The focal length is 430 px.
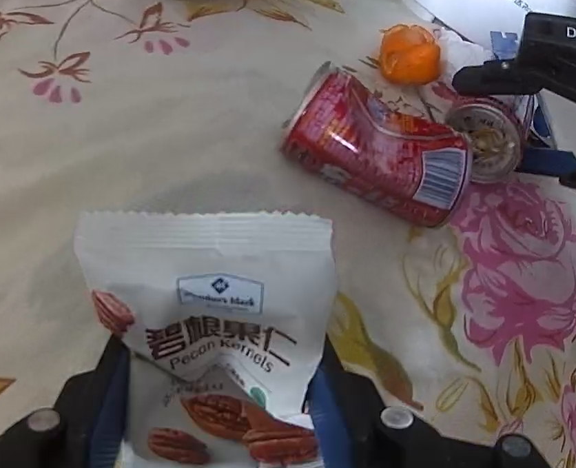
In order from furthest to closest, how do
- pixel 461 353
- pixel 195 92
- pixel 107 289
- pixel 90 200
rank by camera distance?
pixel 195 92, pixel 461 353, pixel 90 200, pixel 107 289

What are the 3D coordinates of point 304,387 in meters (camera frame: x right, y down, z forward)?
(0.005, 0.039, 0.104)

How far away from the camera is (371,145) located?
6.77 inches

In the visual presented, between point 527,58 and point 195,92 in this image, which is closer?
point 527,58

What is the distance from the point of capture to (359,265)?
0.180m

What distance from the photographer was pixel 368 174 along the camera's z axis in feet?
0.563

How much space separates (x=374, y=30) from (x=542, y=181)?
0.171 metres

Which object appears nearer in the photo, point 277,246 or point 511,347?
point 277,246

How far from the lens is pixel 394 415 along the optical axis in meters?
0.080

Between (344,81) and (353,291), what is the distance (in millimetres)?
89

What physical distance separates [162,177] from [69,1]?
0.155 meters

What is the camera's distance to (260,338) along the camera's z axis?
3.84 inches

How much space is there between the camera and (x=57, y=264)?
0.134 m

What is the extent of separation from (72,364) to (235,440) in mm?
58

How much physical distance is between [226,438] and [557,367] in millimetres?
190

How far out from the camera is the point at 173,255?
9.0 centimetres

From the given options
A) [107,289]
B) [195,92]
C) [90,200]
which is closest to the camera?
[107,289]

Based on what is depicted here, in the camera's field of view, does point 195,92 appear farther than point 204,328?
Yes

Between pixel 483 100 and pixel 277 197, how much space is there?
0.125 meters

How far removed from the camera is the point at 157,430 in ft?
0.343

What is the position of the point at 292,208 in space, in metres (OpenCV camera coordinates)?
(0.002, -0.011, 0.183)

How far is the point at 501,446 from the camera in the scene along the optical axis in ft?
0.232

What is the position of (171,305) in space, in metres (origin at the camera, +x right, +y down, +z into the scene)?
(-0.026, 0.016, 0.091)
